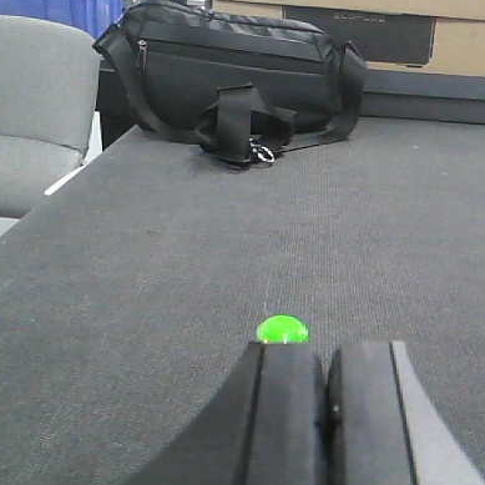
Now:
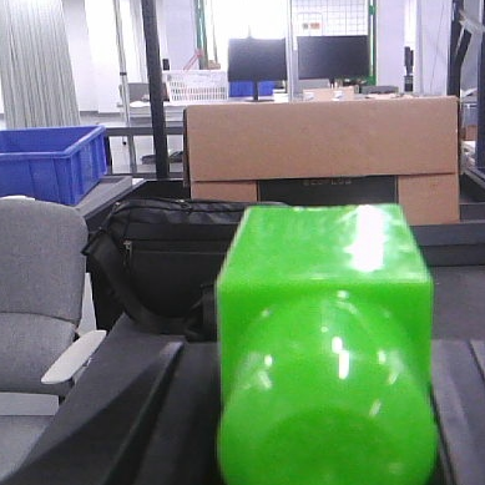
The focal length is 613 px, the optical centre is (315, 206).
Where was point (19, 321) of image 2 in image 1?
[24, 145]
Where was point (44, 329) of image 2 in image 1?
[49, 156]
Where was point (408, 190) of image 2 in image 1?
[445, 35]
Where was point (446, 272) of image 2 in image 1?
[475, 127]
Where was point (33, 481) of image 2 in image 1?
on the gripper
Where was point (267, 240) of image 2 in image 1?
moved
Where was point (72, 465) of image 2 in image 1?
on the gripper
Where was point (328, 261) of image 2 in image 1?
moved
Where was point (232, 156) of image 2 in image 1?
out of view
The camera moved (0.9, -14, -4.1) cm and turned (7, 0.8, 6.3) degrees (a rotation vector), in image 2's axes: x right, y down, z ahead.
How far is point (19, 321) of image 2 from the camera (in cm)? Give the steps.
In image 1: (24, 145)
Lens distortion: small
Corrected for the turn = (24, 145) rotated by (-7, -0.8, -6.3) degrees = (13, 253)
Parallax in y = 253 - 321 = -68 px
Pixels from centre = 253 - 206 = 47 px
Depth = (focal length * move down - pixels from centre * move ahead) / parallax = (613 * (-14) - 47 * (-4.1)) / (-68) = (-8582 - (-192.7)) / (-68) = -8389.3 / (-68) = 123.4 cm
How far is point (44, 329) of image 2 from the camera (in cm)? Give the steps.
In image 1: (49, 156)
Lens distortion: small
Corrected for the turn = (49, 156) rotated by (-7, -0.8, -6.3) degrees = (39, 261)
Parallax in y = 261 - 329 = -68 px
Pixels from centre = 261 - 206 = 55 px
Depth = (focal length * move down - pixels from centre * move ahead) / parallax = (613 * (-14) - 55 * (-4.1)) / (-68) = (-8582 - (-225.5)) / (-68) = -8356.5 / (-68) = 122.9 cm
